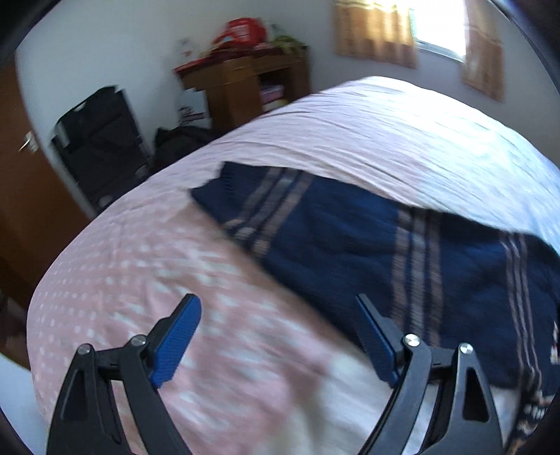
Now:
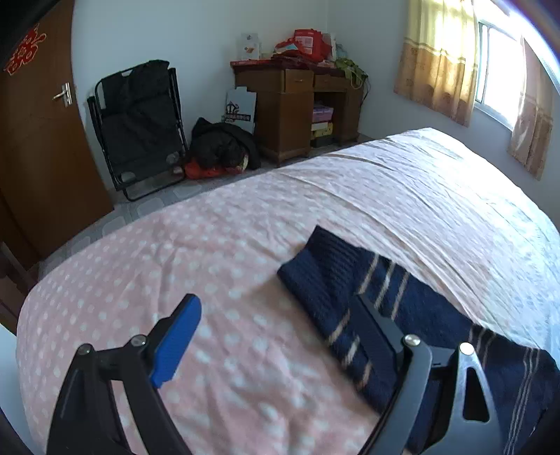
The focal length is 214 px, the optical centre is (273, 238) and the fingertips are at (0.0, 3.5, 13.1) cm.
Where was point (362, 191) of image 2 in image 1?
[274, 133]
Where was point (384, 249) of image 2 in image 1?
[286, 163]
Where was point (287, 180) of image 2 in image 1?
[214, 146]
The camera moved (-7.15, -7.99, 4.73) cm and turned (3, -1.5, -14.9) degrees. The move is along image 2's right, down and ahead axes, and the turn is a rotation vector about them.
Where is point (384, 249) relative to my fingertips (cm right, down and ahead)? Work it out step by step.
Same point in image 1: (286, 163)
Lens distortion: too large to triangulate
Depth: about 20.0 cm
Right of the camera: about 11.4 cm
Down from the camera: about 1.1 cm
Offset = (right, down, depth) - fingertips = (11.4, 1.1, 20.0) - (0.0, 3.5, 13.1) = (11.4, -2.4, 6.9) cm
Between the fingers? no
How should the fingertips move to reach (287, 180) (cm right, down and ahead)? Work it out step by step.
Same point in image 1: (214, 146)
Lens distortion: too large to triangulate
Depth: about 30.1 cm
Right of the camera: about 2.0 cm
Down from the camera: about -8.4 cm
Offset = (right, down, depth) - fingertips = (2.0, -8.4, 30.1) - (0.0, 3.5, 13.1) = (2.0, -11.9, 17.0) cm
Between the fingers? no
